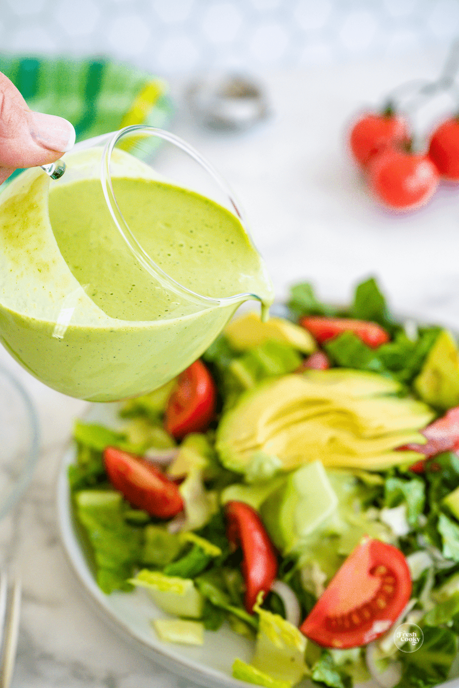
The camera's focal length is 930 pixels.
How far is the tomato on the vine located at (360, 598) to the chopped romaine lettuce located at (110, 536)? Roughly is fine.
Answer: About 10 cm, straight-line.
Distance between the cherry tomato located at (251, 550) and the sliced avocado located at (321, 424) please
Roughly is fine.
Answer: 6 cm or so.
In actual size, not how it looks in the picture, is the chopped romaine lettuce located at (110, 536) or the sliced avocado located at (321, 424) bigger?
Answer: The sliced avocado wins.
